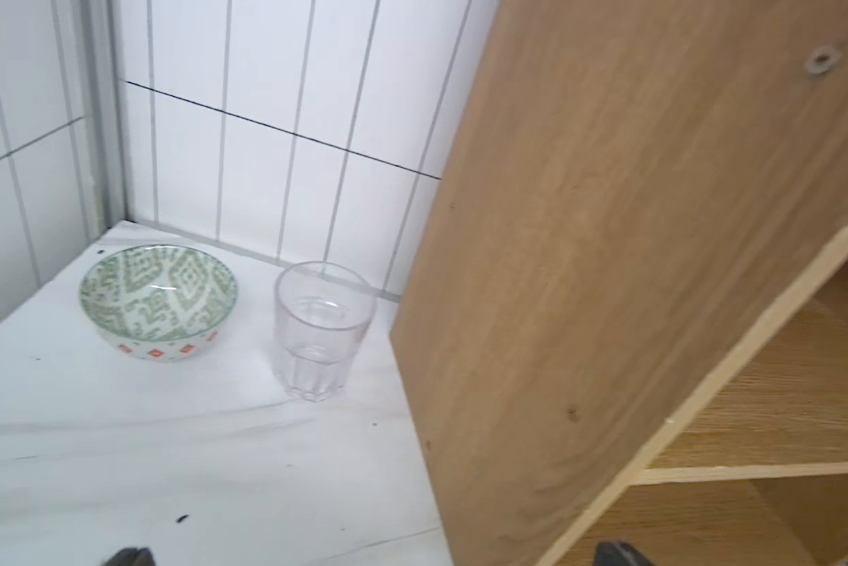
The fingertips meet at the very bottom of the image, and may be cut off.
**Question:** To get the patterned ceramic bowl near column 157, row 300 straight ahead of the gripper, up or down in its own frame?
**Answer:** down

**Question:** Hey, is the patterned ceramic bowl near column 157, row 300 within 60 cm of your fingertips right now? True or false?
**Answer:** true

